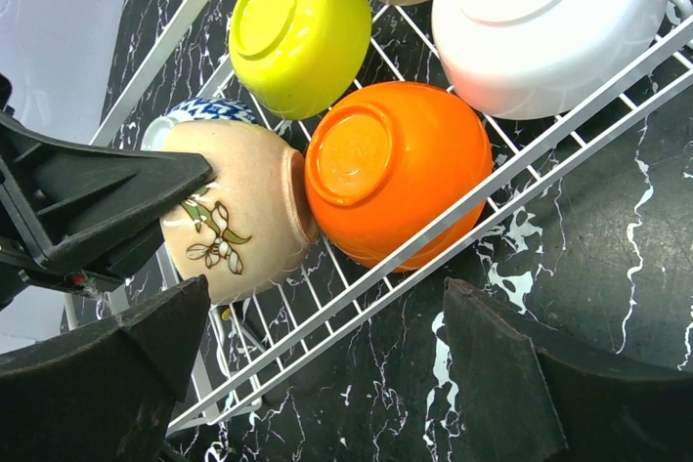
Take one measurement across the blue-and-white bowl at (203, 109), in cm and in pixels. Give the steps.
Actual span ≈ 8.4 cm
Opposite edges: (144, 131), (247, 105)
Span in pixels = sqrt((247 - 144)^2 + (131 - 105)^2) = 106 px
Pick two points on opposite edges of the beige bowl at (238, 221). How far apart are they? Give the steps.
Actual span ≈ 7.4 cm
Opposite edges: (169, 211), (303, 180)
Span in pixels = sqrt((303 - 169)^2 + (211 - 180)^2) = 138 px
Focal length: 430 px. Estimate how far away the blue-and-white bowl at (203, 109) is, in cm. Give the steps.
Distance from the camera = focal length * actual span / span in pixels = 430 * 8.4 / 106 = 34.1 cm
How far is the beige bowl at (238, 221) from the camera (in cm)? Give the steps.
Distance from the camera = focal length * actual span / span in pixels = 430 * 7.4 / 138 = 23.1 cm
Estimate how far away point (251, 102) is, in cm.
42.4
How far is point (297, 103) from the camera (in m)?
0.301
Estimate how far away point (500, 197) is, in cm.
27.2
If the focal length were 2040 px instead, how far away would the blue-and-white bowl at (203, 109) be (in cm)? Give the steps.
Distance from the camera = focal length * actual span / span in pixels = 2040 * 8.4 / 106 = 161.7 cm
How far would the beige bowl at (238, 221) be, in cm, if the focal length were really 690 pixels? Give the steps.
Distance from the camera = focal length * actual span / span in pixels = 690 * 7.4 / 138 = 37.0 cm
